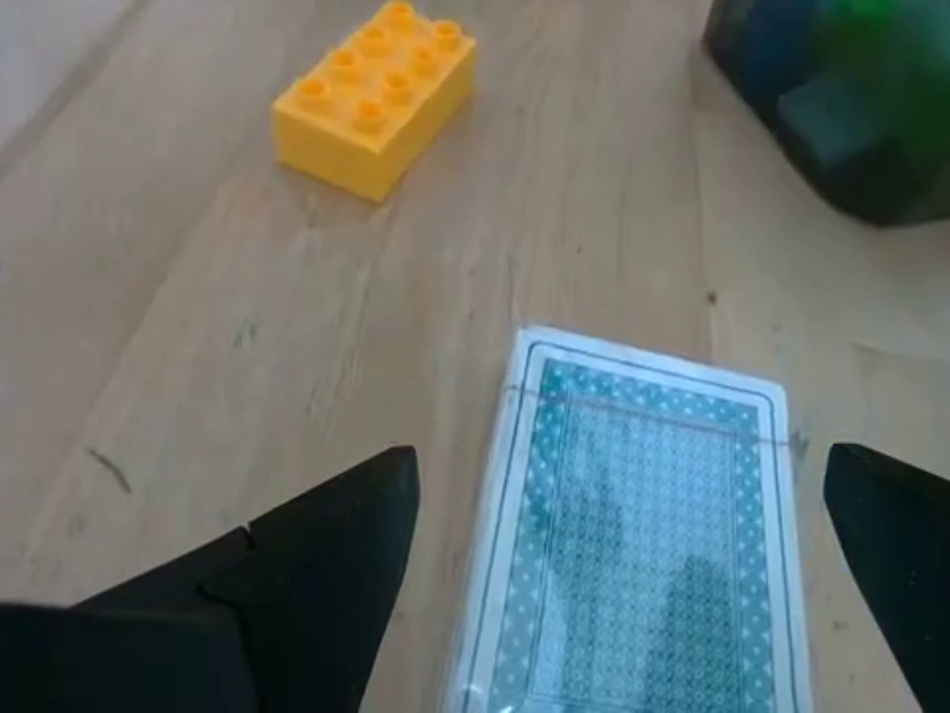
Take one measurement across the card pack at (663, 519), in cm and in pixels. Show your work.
Physical size ≈ 7.4 cm
Opposite edges: (481, 519), (796, 519)
Size in the image = 796 - 481 = 315 px
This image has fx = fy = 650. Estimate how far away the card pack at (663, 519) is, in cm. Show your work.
Distance from the camera = focal length * physical size / size in the image = 650 * 7.4 / 315 = 15.3 cm
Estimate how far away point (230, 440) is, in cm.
13.6
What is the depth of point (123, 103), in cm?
18.1
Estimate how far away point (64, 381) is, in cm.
13.5
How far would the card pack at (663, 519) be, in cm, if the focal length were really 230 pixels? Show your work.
Distance from the camera = focal length * physical size / size in the image = 230 * 7.4 / 315 = 5.4 cm
